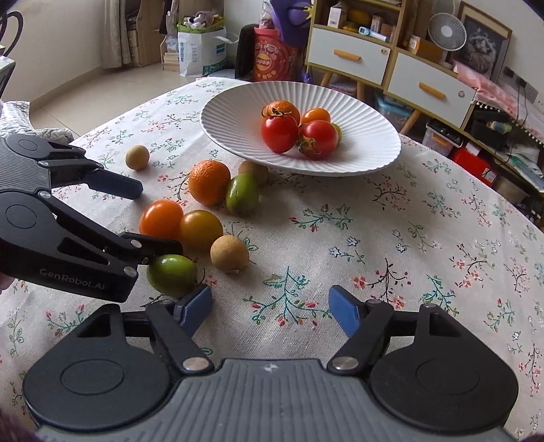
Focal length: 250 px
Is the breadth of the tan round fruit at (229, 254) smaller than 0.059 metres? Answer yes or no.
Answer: Yes.
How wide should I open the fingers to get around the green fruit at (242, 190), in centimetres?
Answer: Probably around 2.4 centimetres.
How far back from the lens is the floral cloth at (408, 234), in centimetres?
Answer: The camera is 20.3 centimetres from the floral cloth at (408, 234).
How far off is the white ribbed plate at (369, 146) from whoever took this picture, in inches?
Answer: 9.3 inches.
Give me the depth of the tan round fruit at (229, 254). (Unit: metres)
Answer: Somewhere near 0.154 metres.
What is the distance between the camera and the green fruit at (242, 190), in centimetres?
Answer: The camera is 18.6 centimetres from the green fruit at (242, 190).
